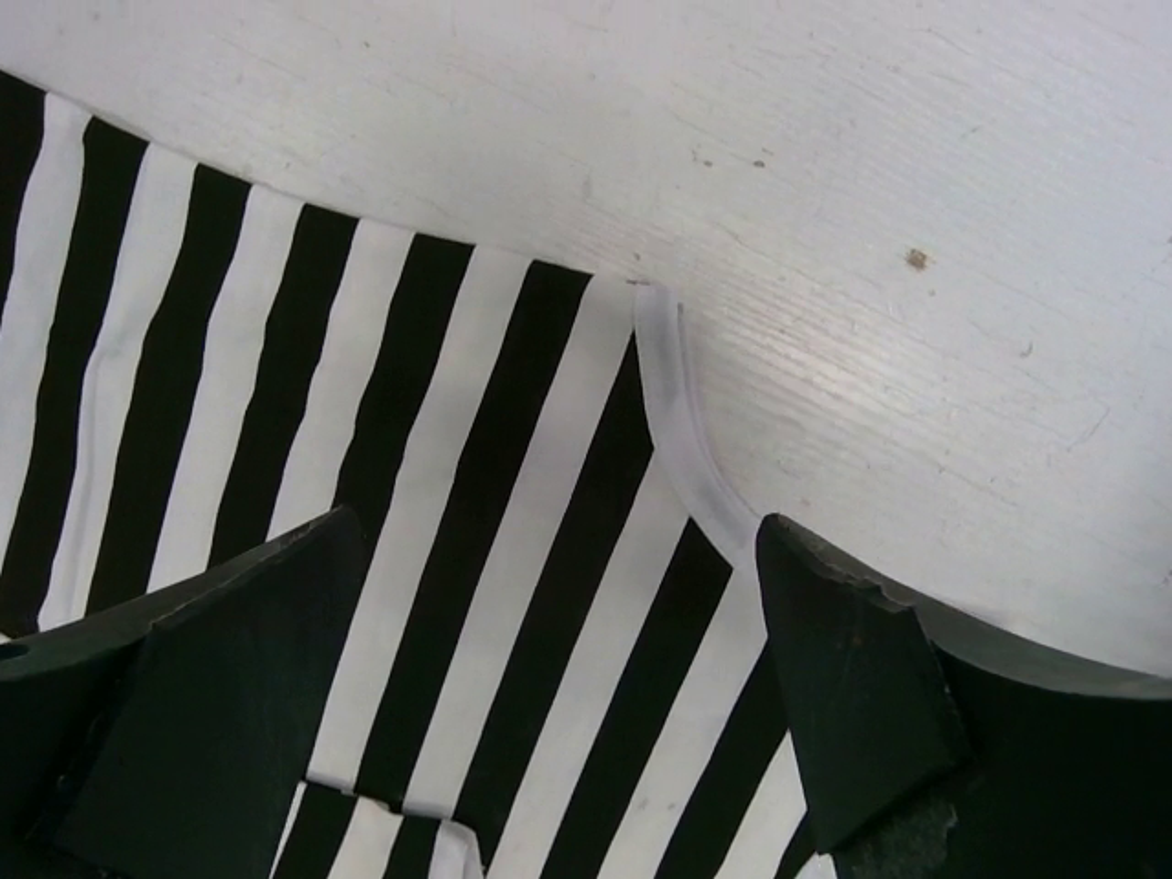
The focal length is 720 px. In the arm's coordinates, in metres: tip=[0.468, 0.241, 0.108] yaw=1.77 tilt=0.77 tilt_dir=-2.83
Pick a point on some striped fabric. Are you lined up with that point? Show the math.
Striped fabric: at (233, 358)
Going straight down, the gripper lands at: (596, 468)
Offset right in the image: about -0.123 m
Offset up in the image: about 0.035 m
Image right, in the arm's axes = (cos(yaw), sin(yaw)) = (cos(1.77), sin(1.77)) = (-0.198, 0.980)
Image up, in the arm's axes = (-sin(yaw), cos(yaw)) = (-0.980, -0.198)
Move = offset right * image right + offset up * image up = -0.123 * (-0.198, 0.980) + 0.035 * (-0.980, -0.198) = (-0.010, -0.127) m
New position = tip + move = (0.468, 0.241) + (-0.010, -0.127) = (0.458, 0.114) m
Distance to move = sqrt((-0.010)^2 + (-0.127)^2) = 0.127 m
Lined up (within 0.02 m)? 0.127 >= 0.02, so no
